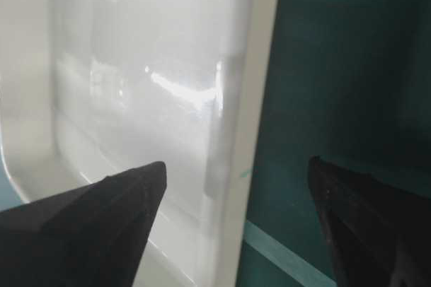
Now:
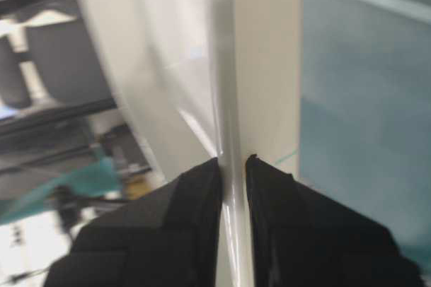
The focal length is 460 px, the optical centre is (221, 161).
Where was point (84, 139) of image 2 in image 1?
out of view
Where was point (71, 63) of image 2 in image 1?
out of view
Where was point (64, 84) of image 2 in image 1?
out of view
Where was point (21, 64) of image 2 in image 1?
out of view
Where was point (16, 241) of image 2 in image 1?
out of view
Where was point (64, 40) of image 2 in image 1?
out of view
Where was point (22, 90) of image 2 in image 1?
out of view
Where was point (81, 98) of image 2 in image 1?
out of view
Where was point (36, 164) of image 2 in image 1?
out of view
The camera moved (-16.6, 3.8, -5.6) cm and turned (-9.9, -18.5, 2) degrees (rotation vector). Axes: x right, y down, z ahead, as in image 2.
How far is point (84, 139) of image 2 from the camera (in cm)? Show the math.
In image 1: out of view, so can't triangulate
Depth ~ 265.7 cm
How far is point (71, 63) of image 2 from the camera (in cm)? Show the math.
In image 1: out of view, so can't triangulate
Depth ~ 177.3 cm
